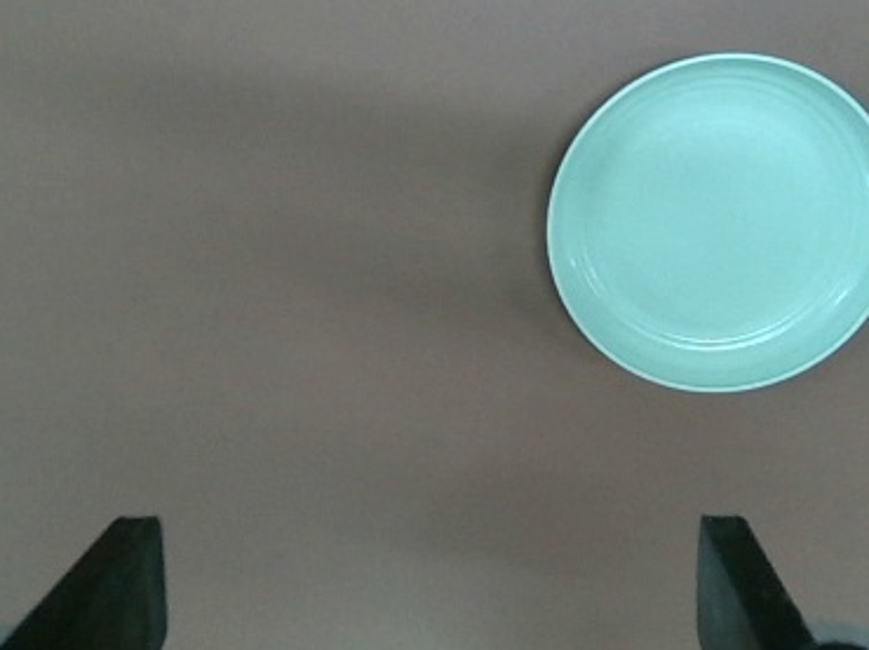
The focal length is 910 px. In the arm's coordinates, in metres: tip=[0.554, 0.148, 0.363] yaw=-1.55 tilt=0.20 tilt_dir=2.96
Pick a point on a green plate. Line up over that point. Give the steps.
Green plate: pixel (726, 221)
Spot straight below the gripper: (498, 121)
Error right in the image ≈ 0.131 m
Error up in the image ≈ -0.059 m
Image right, in the arm's axes = (cos(yaw), sin(yaw)) = (cos(-1.55), sin(-1.55)) = (0.021, -1.000)
Image up, in the arm's axes = (-sin(yaw), cos(yaw)) = (1.000, 0.021)
Move = error right × image right + error up × image up = 0.131 × (0.021, -1.000) + (-0.059) × (1.000, 0.021) = (-0.056, -0.132) m
Target = tip + move = (0.554, 0.148) + (-0.056, -0.132) = (0.498, 0.016) m
Distance to move = √((-0.056)² + (-0.132)²) = 0.143 m
Lined up to begin with (within 0.02 m)? 0.143 ≥ 0.02, so no
